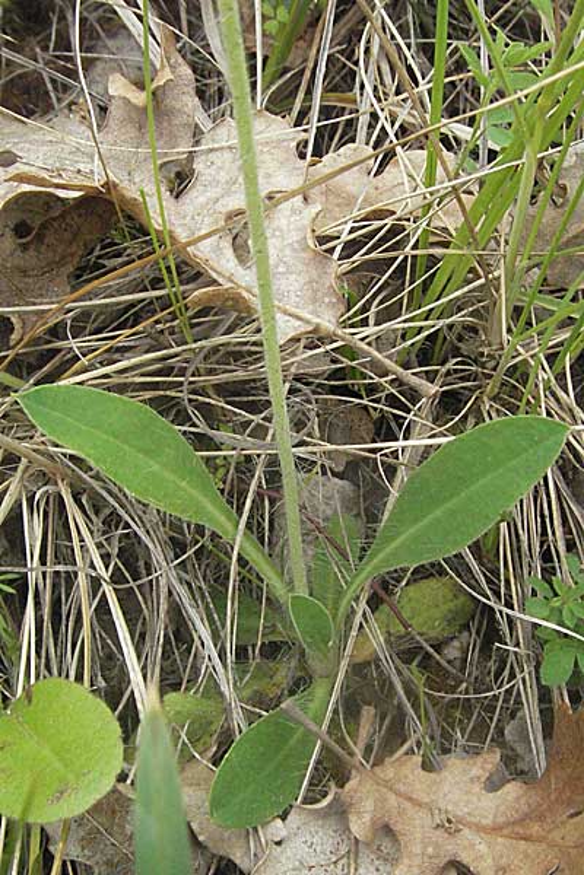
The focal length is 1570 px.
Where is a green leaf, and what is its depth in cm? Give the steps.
Pixel: (140, 458)
Edges: (38, 388), (286, 589)
Size in the image = sqrt((286 - 38)^2 + (589 - 388)^2) = 319 px
Real size ≈ 6.7 cm
Depth = focal length * real size / size in the image = 1570 * 6.7 / 319 = 33.0 cm
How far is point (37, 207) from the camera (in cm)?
38.8
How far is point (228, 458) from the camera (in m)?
0.376
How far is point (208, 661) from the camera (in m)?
0.353
